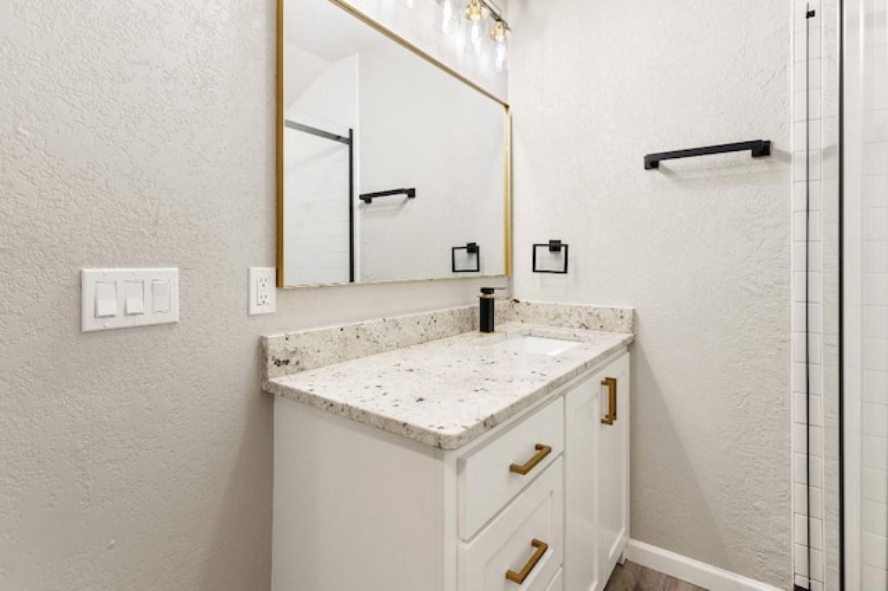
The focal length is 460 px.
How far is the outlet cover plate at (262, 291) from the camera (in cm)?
109.6
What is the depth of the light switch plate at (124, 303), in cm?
86.3
